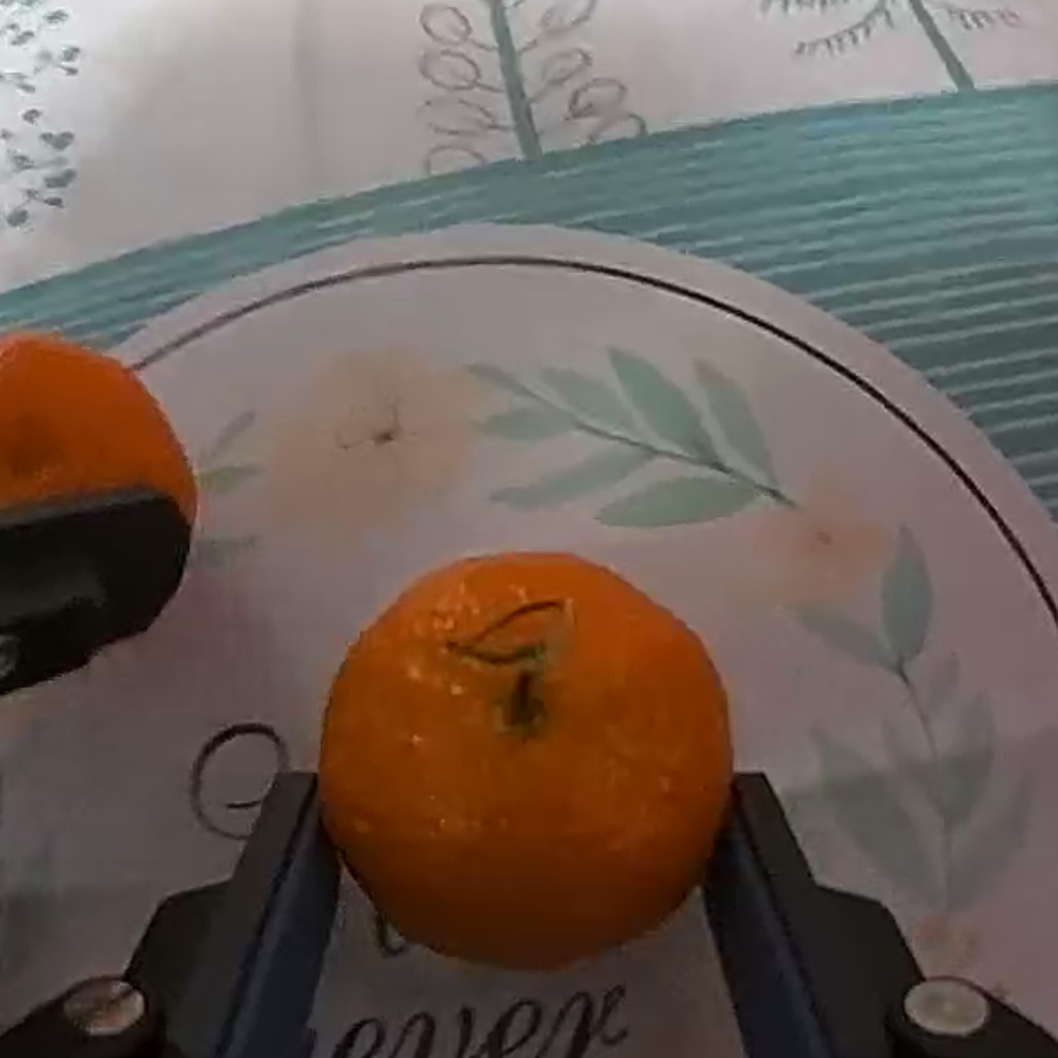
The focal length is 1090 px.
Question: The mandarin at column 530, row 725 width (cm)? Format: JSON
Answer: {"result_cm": 4.0}

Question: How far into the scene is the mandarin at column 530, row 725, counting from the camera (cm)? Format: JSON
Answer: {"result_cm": 9.5}

